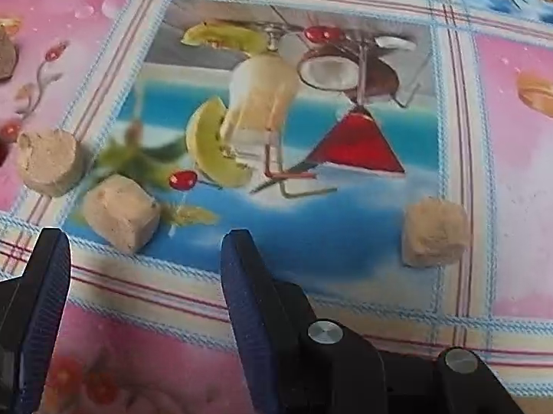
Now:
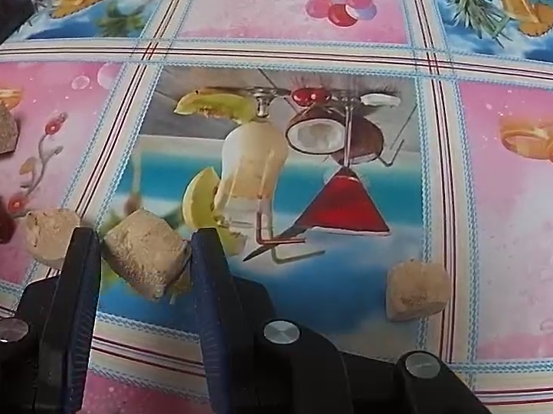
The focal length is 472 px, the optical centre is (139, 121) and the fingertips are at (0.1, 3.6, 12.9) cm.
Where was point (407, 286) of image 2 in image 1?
[425, 224]
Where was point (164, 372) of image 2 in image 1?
[158, 309]
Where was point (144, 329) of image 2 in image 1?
[139, 261]
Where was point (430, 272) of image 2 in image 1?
[449, 210]
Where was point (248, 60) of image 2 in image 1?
out of view
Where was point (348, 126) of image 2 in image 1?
[362, 66]
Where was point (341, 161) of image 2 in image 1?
[355, 98]
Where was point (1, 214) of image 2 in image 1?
out of view
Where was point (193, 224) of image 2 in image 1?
[197, 154]
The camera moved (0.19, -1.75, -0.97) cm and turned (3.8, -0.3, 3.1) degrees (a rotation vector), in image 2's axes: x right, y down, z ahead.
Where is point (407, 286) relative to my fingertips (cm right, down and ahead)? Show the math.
In image 1: (425, 224)
Lens distortion: too large to triangulate
Depth by eye ~ 11.7 cm
Right of the camera ~ 7.9 cm
Down from the camera ~ 4.9 cm
From the fingertips = (right, down, depth) - fingertips = (7.9, 4.9, 11.7) - (0.1, 3.6, 12.9) = (7.8, 1.3, -1.2) cm
Would closing now pinch that exact spot? no
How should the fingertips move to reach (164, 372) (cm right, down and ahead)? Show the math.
In image 1: (158, 309)
Lens distortion: too large to triangulate
Depth by eye ~ 13.7 cm
Right of the camera ~ 0.8 cm
Down from the camera ~ 8.1 cm
From the fingertips = (right, down, depth) - fingertips = (0.8, 8.1, 13.7) - (0.1, 3.6, 12.9) = (0.7, 4.5, 0.8) cm
Would closing now pinch that exact spot? no
